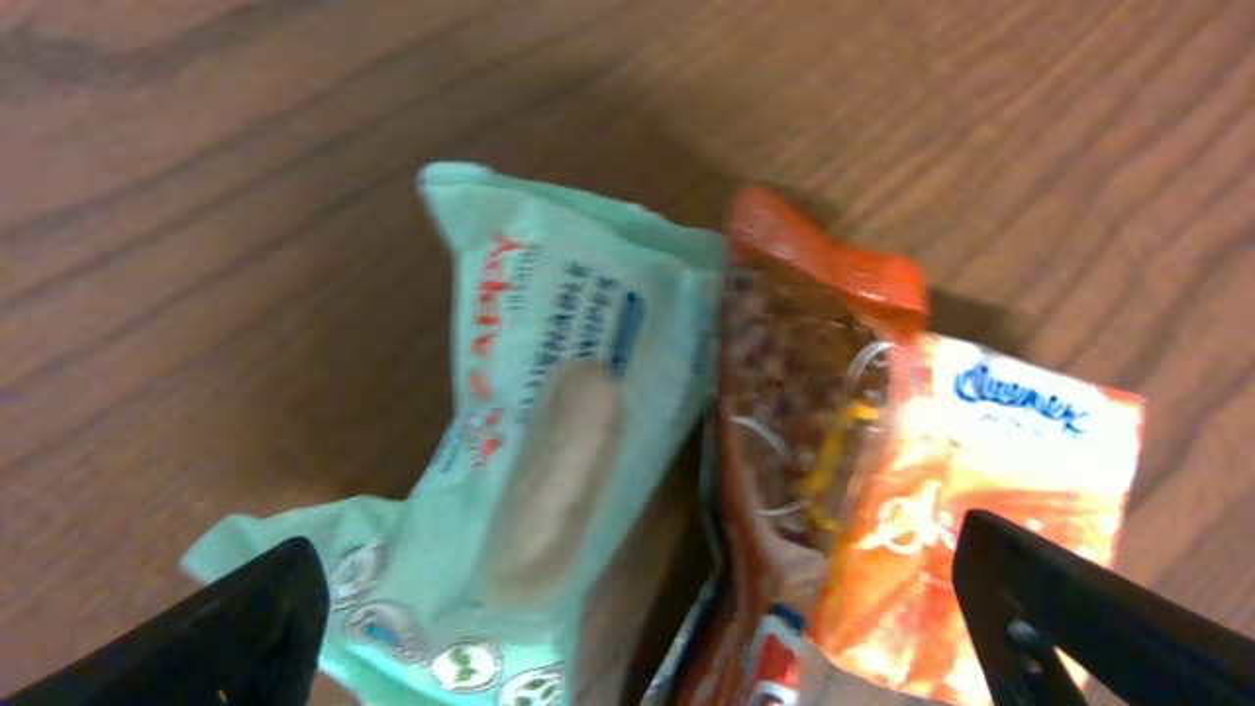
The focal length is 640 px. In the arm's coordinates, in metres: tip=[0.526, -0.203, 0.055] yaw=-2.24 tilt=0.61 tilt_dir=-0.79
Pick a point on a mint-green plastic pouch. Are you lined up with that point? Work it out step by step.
Mint-green plastic pouch: at (569, 432)
Going straight down, the gripper lands at: (612, 563)
Error right in the image: about -0.008 m
Error up in the image: about 0.023 m
Image right, in the arm's axes = (cos(yaw), sin(yaw)) = (cos(-2.24), sin(-2.24)) = (-0.620, -0.784)
Image up, in the arm's axes = (-sin(yaw), cos(yaw)) = (0.784, -0.620)
Move = error right * image right + error up * image up = -0.008 * (-0.620, -0.784) + 0.023 * (0.784, -0.620) = (0.023, -0.008) m
New position = tip + move = (0.526, -0.203) + (0.023, -0.008) = (0.549, -0.211) m
Length of the move = sqrt(0.023^2 + (-0.008)^2) = 0.024 m
Lined up (within 0.02 m)? 0.024 >= 0.02, so no
